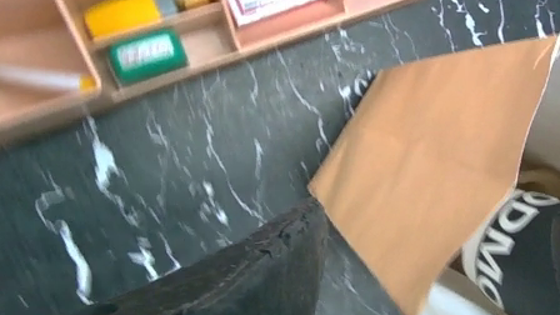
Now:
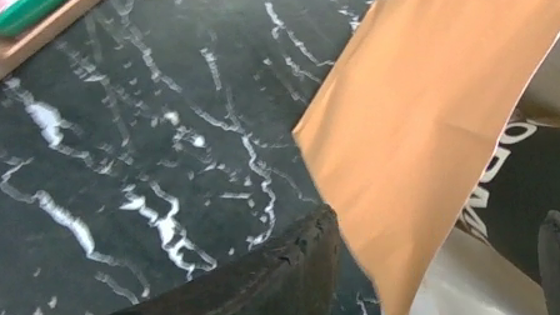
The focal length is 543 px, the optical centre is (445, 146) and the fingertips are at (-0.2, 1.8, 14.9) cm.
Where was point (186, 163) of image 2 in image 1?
[202, 232]
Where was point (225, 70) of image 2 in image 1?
[267, 162]
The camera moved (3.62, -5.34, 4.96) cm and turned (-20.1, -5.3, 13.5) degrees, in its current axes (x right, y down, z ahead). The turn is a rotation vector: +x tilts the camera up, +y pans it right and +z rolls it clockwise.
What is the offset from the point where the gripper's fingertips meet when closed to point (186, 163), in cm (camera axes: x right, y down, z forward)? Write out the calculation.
Match in image 1: (202, 232)
Lens distortion: small
With the camera's turn undone = (202, 232) rotated by (20.1, 5.3, -13.5) degrees = (265, 88)
Parallax in x = 265 - 186 = 79 px
Pixels from centre = 265 - 445 = -180 px
Depth = (focal length * move right - pixels from centre * move ahead) / parallax = (543 * 3.62 - (-180) * 4.96) / 79 = (1965.66 - (-892.8)) / 79 = 2858.46 / 79 = 36.2 cm
Right of the camera = (x - centre x) * depth / focal length = (186 - 445) * 36.2 / 543 = -17.3 cm
Down from the camera = (y - centre y) * depth / focal length = (163 - 146) * 36.2 / 543 = 1.1 cm
From the fingertips = (right, down, depth) - fingertips = (-17.3, 1.1, 36.2) - (-0.2, 1.8, 14.9) = (-17.1, -0.7, 21.3) cm
Is that point where the fingertips would close? no
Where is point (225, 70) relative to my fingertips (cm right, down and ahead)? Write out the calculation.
Match in image 1: (267, 162)
Lens distortion: small
With the camera's turn undone = (267, 162) rotated by (20.1, 5.3, -13.5) degrees = (301, 6)
Parallax in x = 301 - 225 = 76 px
Pixels from centre = 301 - 445 = -144 px
Depth = (focal length * move right - pixels from centre * move ahead) / parallax = (543 * 3.62 - (-144) * 4.96) / 76 = (1965.66 - (-714.24)) / 76 = 2679.9 / 76 = 35.3 cm
Right of the camera = (x - centre x) * depth / focal length = (225 - 445) * 35.3 / 543 = -14.3 cm
Down from the camera = (y - centre y) * depth / focal length = (70 - 146) * 35.3 / 543 = -4.9 cm
From the fingertips = (right, down, depth) - fingertips = (-14.3, -4.9, 35.3) - (-0.2, 1.8, 14.9) = (-14.1, -6.7, 20.4) cm
Is that point where the fingertips would close? no
